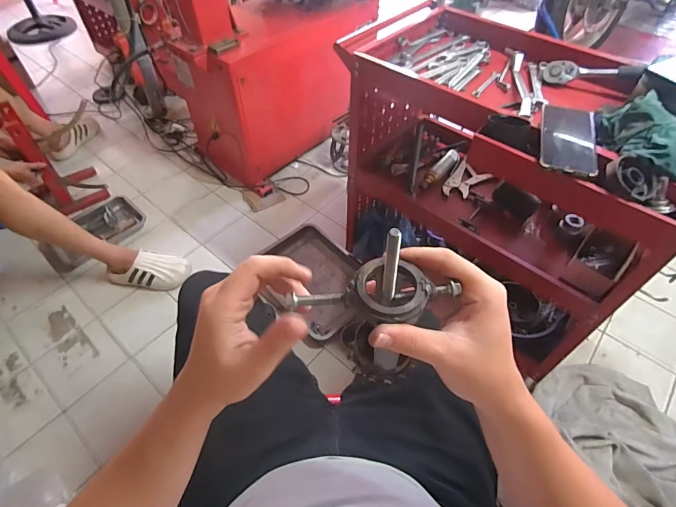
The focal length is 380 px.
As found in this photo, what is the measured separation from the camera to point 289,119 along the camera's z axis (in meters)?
1.586

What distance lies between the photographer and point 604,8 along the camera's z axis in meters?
1.278

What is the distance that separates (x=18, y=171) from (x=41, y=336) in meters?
0.508

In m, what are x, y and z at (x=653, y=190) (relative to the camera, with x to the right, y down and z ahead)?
(0.437, -0.088, 0.541)

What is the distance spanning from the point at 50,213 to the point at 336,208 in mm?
866

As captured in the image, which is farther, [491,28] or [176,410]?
[491,28]

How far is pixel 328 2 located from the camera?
140.4cm

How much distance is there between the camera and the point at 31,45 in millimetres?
2087

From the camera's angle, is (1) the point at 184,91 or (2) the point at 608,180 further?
(1) the point at 184,91

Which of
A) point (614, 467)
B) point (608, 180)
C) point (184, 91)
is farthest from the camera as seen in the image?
point (184, 91)

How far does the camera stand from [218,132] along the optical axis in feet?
4.610

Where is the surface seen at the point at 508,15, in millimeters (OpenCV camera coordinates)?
(1024, -1436, 2315)

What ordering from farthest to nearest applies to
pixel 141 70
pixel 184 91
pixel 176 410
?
1. pixel 141 70
2. pixel 184 91
3. pixel 176 410

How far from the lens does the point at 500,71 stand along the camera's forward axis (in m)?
0.825

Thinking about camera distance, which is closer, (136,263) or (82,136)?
(136,263)

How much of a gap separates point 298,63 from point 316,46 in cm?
9.3

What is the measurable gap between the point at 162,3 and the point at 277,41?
579mm

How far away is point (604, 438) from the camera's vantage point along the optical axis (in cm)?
89.9

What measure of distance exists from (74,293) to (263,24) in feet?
3.832

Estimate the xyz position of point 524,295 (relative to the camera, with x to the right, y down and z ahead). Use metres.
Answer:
(0.501, 0.112, 1.049)

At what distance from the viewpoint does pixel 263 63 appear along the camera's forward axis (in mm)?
1473

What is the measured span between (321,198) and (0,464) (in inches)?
45.03

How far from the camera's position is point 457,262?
0.854ft
